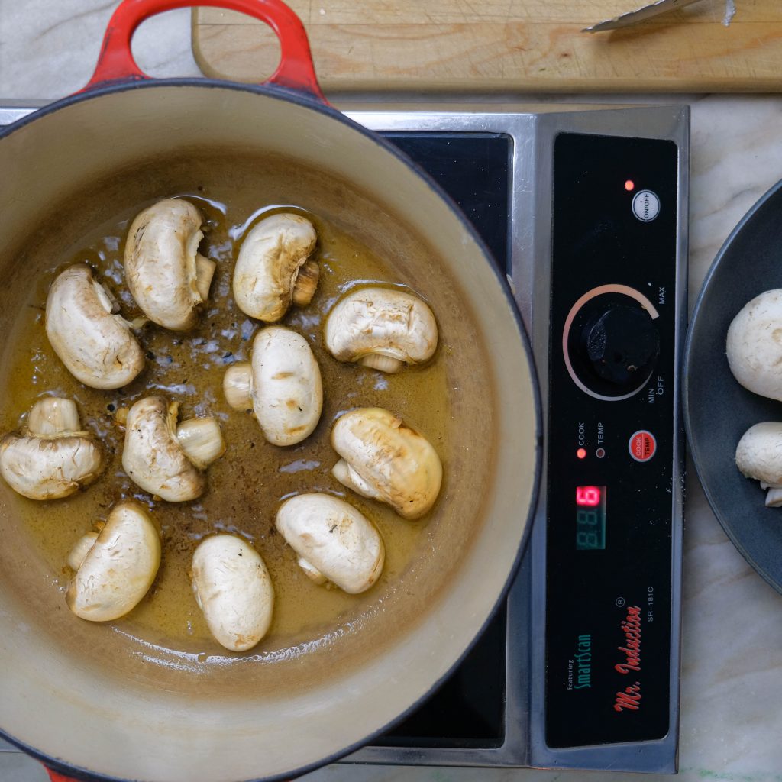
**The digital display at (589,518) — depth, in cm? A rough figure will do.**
Around 53 cm.

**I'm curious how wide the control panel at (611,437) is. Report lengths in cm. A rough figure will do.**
About 6 cm.

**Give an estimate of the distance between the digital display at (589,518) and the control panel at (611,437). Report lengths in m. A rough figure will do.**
It's about 0.04 m.

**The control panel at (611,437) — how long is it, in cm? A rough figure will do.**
About 30 cm.

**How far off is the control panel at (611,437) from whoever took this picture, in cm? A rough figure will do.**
53 cm.

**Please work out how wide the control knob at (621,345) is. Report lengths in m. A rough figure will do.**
Around 0.04 m across.

